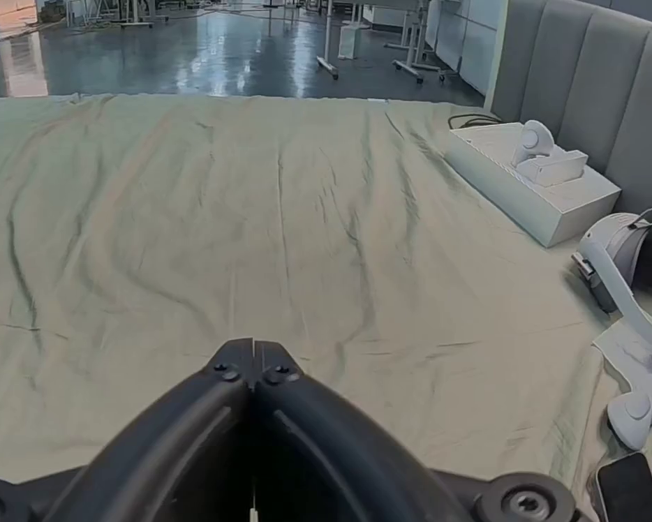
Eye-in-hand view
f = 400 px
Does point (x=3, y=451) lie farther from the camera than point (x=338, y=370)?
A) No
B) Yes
A
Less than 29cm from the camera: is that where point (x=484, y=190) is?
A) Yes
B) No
B
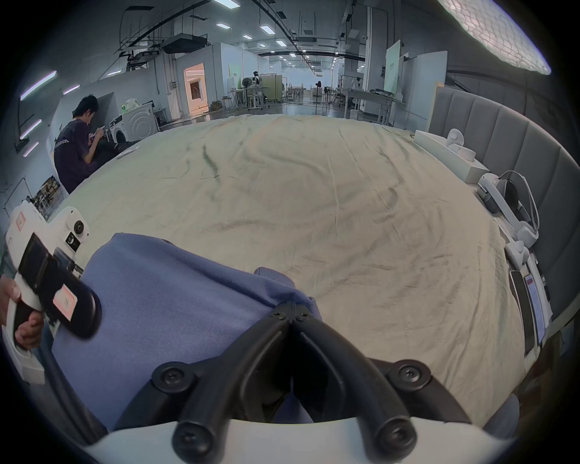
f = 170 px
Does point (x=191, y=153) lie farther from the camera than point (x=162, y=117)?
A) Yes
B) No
B
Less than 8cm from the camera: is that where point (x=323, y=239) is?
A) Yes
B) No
B
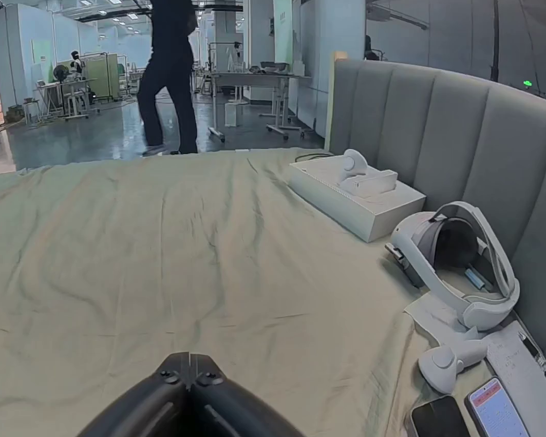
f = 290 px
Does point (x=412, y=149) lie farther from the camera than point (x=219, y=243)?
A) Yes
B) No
A
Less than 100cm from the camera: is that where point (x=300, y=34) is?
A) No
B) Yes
A
